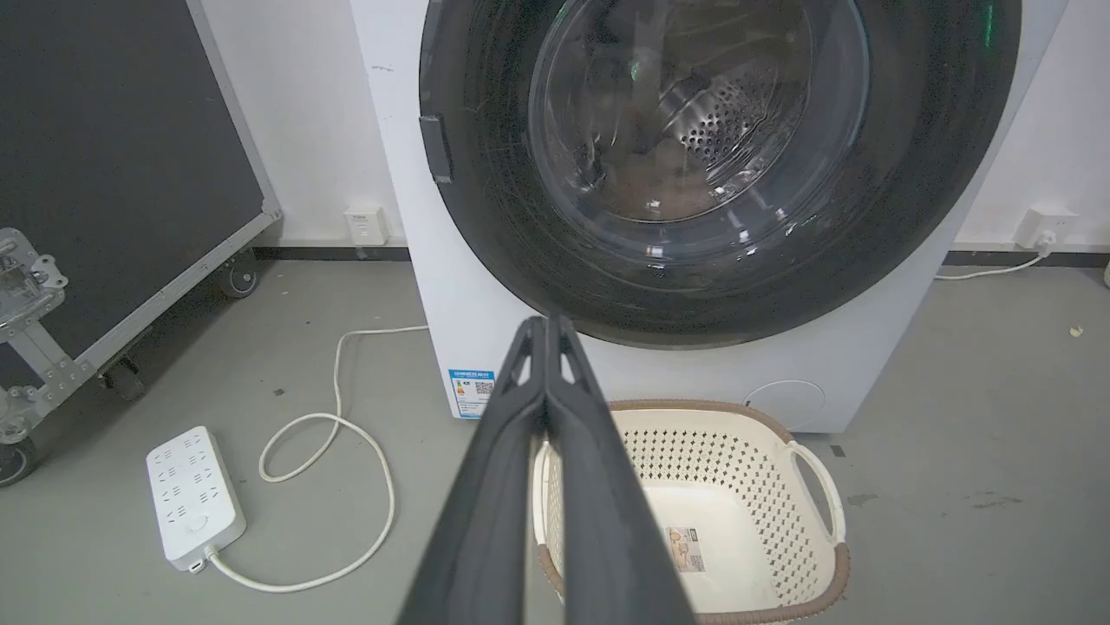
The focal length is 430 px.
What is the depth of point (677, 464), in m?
0.596
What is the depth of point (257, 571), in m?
0.544
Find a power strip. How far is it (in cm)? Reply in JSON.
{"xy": [202, 522], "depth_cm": 57.1}
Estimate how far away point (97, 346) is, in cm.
67.4
